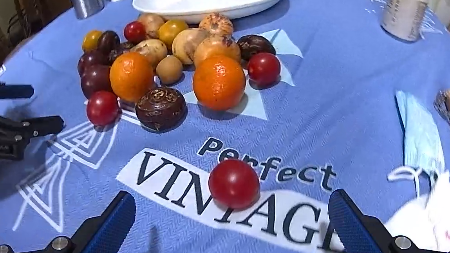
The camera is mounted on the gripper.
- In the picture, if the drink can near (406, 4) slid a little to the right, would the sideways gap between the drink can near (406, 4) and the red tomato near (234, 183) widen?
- yes
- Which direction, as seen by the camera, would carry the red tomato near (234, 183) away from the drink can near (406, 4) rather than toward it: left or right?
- left
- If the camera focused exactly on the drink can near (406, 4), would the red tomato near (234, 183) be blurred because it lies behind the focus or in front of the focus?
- in front of the focus
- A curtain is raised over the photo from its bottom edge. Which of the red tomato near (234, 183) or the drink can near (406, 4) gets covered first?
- the red tomato
